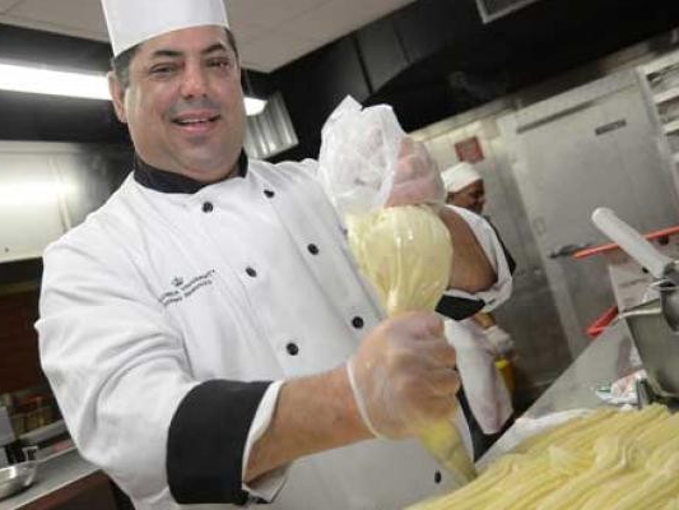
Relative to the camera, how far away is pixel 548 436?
38.6 inches

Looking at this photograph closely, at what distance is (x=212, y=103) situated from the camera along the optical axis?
1.30m

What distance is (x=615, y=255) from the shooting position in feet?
7.47

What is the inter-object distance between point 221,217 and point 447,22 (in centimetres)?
424

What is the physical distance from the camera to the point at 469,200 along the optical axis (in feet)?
14.4

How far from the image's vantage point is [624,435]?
89 cm

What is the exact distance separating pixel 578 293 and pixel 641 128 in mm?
1276

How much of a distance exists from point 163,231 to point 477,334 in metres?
2.26

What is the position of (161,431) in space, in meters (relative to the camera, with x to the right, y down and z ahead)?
(-0.22, 0.22, 0.87)

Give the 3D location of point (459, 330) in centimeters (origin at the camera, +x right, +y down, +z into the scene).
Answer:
(51, 32, 306)

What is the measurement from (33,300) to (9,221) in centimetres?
74

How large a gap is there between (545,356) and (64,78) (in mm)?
4015

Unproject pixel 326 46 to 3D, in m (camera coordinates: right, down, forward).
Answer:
(-0.10, -1.66, 5.66)

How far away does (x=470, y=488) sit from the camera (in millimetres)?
850

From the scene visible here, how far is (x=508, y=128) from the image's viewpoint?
18.1 feet

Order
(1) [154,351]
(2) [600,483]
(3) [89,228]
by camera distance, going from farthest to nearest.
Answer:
(3) [89,228], (1) [154,351], (2) [600,483]

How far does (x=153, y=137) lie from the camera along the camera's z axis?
4.41ft

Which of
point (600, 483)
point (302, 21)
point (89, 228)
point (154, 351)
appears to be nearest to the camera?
point (600, 483)

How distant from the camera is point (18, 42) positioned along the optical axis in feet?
13.8

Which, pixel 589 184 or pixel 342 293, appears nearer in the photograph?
pixel 342 293

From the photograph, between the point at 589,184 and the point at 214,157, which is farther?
the point at 589,184

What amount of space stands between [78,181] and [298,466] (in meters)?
4.42

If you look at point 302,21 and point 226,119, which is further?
point 302,21
